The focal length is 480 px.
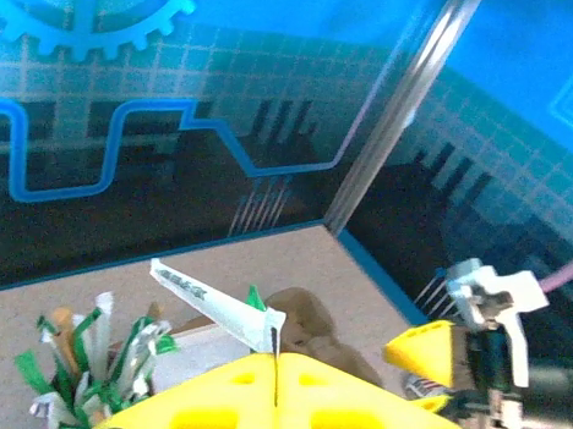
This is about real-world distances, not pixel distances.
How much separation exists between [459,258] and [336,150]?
12.14 inches

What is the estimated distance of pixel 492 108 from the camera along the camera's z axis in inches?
31.86

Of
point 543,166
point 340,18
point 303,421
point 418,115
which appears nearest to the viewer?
point 303,421

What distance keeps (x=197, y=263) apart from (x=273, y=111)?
0.29m

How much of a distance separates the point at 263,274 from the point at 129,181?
31.1cm

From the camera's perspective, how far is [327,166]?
96.3 centimetres

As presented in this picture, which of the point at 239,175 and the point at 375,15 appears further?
the point at 239,175

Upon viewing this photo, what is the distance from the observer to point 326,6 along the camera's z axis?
0.67 metres

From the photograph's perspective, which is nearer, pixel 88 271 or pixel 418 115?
pixel 88 271

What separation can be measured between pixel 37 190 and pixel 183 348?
288mm

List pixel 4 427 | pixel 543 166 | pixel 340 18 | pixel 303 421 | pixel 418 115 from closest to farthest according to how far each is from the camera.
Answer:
pixel 303 421
pixel 4 427
pixel 340 18
pixel 543 166
pixel 418 115

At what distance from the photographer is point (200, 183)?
0.78 metres

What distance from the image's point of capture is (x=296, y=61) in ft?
2.34

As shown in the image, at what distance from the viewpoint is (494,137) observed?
2.680ft

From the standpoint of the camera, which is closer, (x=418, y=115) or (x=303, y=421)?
(x=303, y=421)

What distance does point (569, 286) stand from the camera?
75.9 cm

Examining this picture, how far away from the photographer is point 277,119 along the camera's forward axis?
2.550 ft

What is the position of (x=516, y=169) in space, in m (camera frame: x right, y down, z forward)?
(0.379, -0.075, 0.798)

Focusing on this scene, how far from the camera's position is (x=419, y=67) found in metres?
0.88

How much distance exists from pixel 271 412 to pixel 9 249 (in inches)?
26.99

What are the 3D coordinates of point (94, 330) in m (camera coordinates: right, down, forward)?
(-0.184, 0.112, 0.452)

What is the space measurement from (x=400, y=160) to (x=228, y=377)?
36.28 inches

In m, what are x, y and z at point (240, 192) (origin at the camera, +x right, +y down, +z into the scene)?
(-0.083, -0.040, 0.857)
